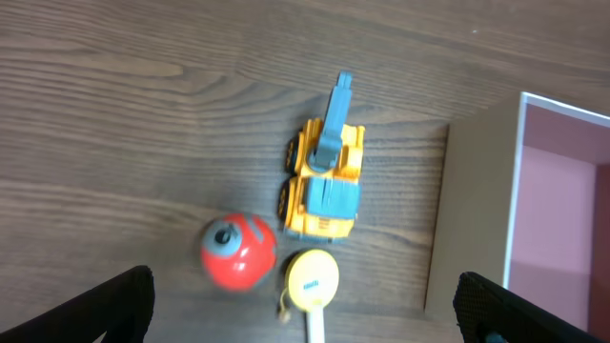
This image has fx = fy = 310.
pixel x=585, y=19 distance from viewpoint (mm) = 381
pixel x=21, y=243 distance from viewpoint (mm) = 241
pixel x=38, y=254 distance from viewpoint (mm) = 243
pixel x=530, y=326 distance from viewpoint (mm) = 65
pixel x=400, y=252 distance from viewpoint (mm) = 299
